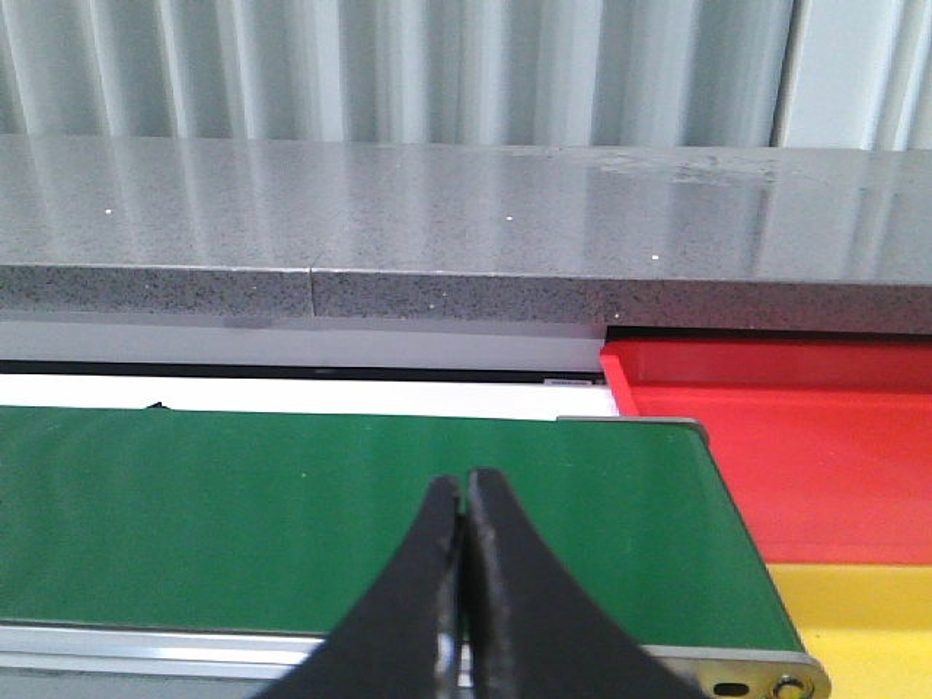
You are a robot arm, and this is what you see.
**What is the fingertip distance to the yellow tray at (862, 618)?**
30.2cm

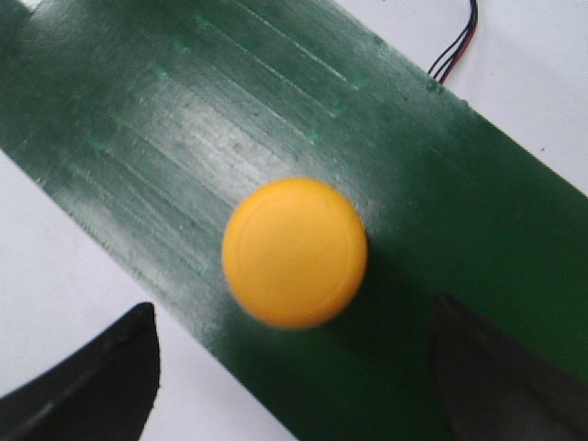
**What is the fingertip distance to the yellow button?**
2.3cm

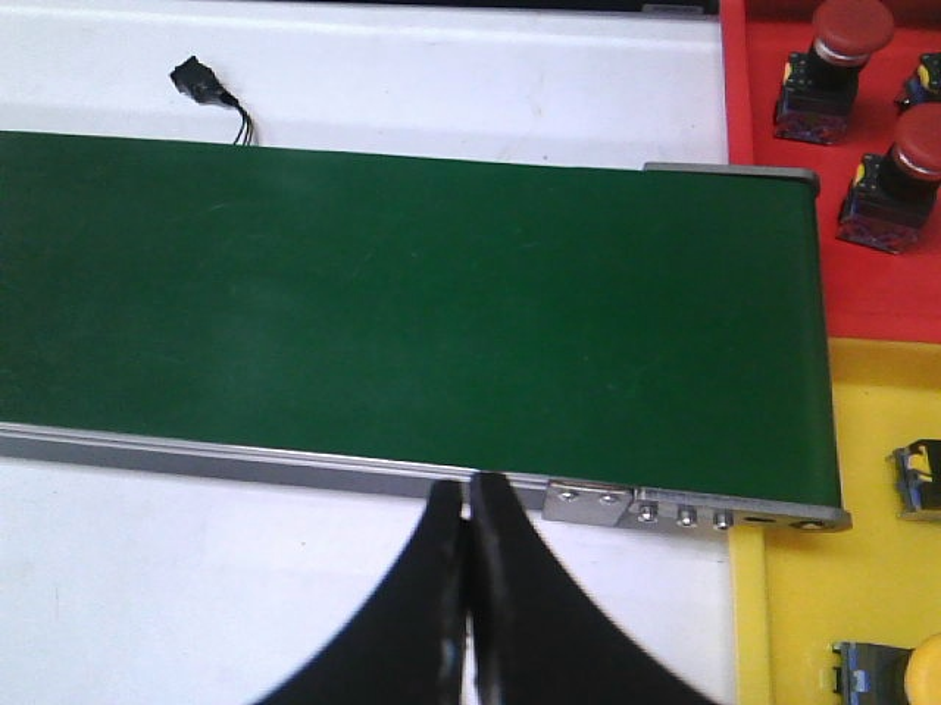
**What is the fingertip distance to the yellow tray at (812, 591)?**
26.7cm

